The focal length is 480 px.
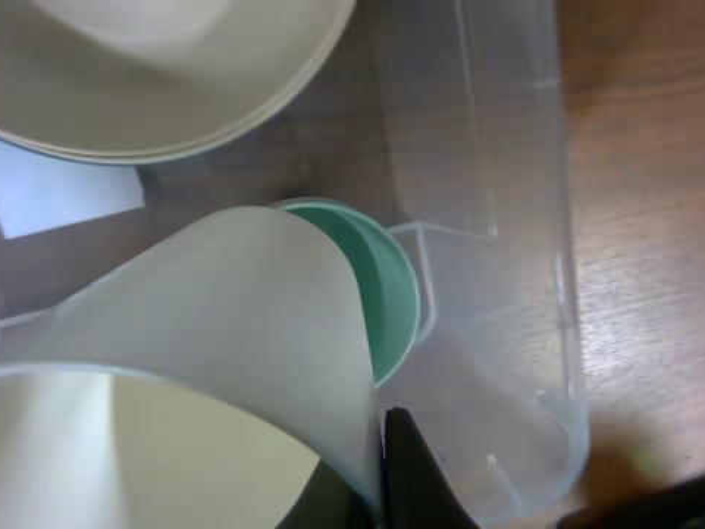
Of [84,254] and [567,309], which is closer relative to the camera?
[84,254]

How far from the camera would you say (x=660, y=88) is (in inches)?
11.35

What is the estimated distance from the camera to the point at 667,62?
285 mm

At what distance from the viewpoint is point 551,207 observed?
297 millimetres

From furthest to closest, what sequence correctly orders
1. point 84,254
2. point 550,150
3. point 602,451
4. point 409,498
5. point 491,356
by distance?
1. point 602,451
2. point 491,356
3. point 550,150
4. point 84,254
5. point 409,498

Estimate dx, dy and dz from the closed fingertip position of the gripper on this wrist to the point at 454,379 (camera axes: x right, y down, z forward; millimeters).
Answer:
(64, 43, 221)

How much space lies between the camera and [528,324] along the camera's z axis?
31.4 cm

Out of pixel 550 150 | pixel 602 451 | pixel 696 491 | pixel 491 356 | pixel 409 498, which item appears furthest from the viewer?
pixel 696 491

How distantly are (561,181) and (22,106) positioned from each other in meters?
0.28

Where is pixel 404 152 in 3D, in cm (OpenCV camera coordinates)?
(3.1, -6.5, 27.6)

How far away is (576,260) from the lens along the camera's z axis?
0.31 metres

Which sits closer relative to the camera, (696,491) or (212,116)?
(212,116)

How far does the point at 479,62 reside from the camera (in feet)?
0.88

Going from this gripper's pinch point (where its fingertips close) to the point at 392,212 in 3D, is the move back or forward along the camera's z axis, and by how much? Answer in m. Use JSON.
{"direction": "forward", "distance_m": 0.188}

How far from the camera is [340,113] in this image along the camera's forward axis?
0.27 meters

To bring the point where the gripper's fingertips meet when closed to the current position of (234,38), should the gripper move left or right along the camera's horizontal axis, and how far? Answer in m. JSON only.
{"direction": "left", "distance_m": 0.060}

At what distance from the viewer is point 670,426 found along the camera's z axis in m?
0.35

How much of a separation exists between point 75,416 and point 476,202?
0.24 meters

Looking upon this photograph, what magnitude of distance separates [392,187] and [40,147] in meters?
0.17

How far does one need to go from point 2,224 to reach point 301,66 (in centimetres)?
18.0

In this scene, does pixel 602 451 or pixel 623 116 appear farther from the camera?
pixel 602 451

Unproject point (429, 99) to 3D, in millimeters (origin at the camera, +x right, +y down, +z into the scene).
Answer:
(44, -94, 271)

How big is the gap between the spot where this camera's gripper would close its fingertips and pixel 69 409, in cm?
6.7

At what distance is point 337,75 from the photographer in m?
0.26

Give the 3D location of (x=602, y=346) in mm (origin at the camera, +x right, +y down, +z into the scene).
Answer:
(178, 58, 327)

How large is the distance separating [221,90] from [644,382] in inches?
13.57

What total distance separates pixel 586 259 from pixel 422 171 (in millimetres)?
130
